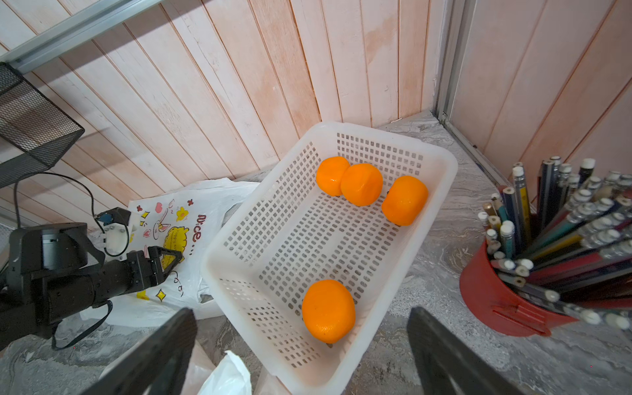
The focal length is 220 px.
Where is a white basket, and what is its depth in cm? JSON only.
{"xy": [444, 163], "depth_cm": 31.1}
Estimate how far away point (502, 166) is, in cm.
41.8
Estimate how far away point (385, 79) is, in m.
0.480
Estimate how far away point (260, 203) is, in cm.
39.4
